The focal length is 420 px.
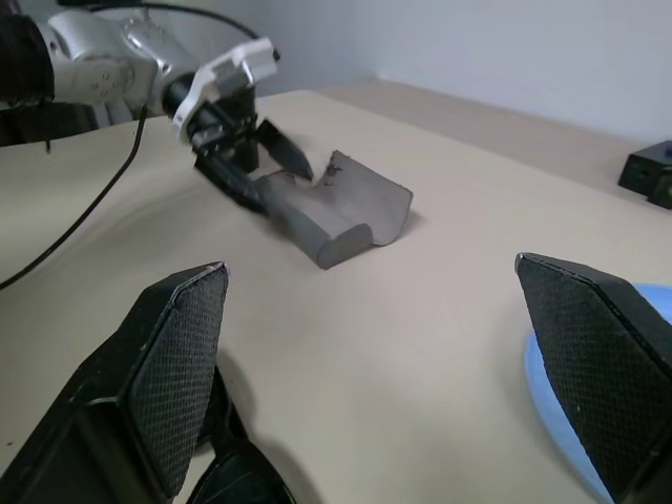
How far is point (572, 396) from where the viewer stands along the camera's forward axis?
7.7 centimetres

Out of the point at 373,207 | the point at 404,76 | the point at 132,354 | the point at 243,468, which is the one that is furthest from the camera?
the point at 404,76

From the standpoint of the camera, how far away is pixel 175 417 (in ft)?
0.223

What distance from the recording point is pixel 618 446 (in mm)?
65

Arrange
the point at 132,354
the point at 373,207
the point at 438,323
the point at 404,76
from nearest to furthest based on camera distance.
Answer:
the point at 132,354 < the point at 438,323 < the point at 373,207 < the point at 404,76

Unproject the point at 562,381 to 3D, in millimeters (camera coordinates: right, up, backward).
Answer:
(45, -25, -81)

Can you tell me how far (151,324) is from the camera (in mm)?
67

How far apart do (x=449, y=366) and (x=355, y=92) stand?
734mm

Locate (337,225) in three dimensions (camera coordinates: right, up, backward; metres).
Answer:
(0.006, 0.027, -0.404)

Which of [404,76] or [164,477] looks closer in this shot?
[164,477]

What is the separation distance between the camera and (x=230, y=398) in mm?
246

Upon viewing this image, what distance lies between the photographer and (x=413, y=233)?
40.8cm

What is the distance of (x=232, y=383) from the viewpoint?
270 millimetres

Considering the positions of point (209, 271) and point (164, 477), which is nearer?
point (164, 477)

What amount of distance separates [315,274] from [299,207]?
0.289 feet

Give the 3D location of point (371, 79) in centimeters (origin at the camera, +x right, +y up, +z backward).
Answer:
(8.9, 38.7, -92.1)

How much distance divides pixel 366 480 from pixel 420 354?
9.5cm

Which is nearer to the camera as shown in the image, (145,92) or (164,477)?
(164,477)

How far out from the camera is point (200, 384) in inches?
3.12

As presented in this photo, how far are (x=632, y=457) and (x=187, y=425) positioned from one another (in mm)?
72

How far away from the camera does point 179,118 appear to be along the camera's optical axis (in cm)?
35.4
